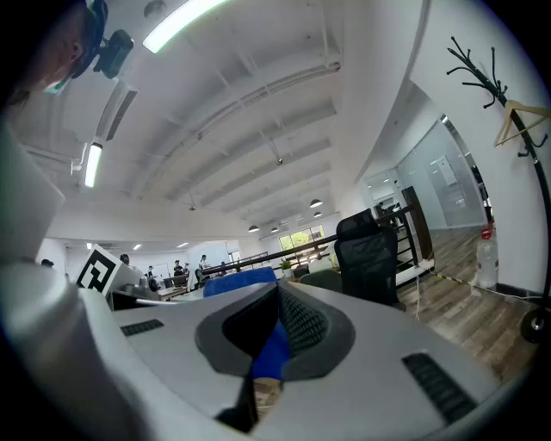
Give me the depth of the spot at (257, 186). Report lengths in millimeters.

About 4977 mm.

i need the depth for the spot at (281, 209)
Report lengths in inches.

About 233 in.

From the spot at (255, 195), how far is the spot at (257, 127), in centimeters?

About 313 cm.

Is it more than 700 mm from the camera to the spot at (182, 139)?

Yes.

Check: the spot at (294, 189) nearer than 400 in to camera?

Yes.

